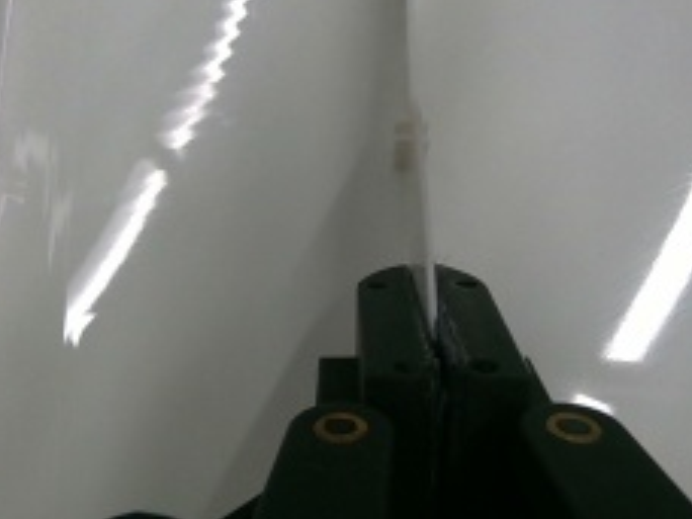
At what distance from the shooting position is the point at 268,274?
6.74 inches

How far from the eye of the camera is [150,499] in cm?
16.3

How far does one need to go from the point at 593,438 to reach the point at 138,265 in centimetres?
13.2

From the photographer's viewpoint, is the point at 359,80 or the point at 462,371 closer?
the point at 462,371

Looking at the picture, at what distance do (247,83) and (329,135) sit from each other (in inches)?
1.06

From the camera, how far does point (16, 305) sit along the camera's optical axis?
0.173 m

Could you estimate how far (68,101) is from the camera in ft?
0.597

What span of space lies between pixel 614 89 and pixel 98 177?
5.50 inches

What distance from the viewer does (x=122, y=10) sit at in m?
0.186

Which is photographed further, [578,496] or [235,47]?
[235,47]

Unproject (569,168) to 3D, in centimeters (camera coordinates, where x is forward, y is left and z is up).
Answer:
(17.2, -5.8, 2.4)

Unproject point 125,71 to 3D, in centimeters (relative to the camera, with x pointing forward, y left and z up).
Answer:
(18.3, 6.0, 5.1)

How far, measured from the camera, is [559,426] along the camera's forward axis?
0.243 ft

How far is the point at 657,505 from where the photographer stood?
0.197 ft

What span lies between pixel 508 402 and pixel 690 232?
0.376 feet

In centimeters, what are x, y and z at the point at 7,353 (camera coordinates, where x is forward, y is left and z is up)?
(17.1, 8.8, -2.4)

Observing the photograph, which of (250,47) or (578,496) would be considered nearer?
(578,496)

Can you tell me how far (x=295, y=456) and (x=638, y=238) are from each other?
5.13 inches

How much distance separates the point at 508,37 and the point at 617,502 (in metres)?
0.145

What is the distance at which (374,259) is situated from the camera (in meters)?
0.170

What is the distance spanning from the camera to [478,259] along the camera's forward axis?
0.169 m
